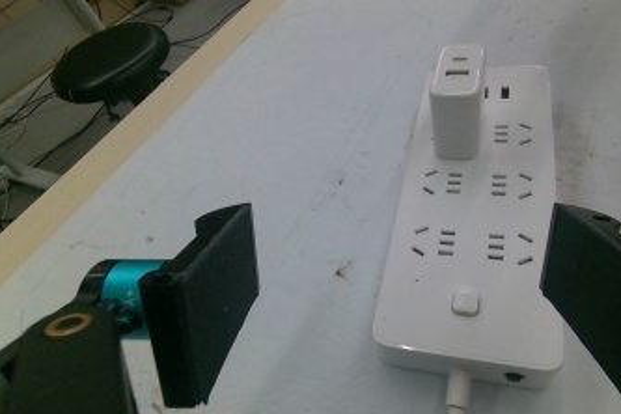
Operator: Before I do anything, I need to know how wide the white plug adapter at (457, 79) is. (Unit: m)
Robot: 0.026 m
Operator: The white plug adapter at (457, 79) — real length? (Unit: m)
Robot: 0.065 m
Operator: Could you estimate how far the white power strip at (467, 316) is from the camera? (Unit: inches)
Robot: 7.5 in
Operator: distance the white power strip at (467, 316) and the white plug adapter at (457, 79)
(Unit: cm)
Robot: 12.5 cm
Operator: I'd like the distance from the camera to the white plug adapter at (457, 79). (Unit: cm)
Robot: 21.8 cm
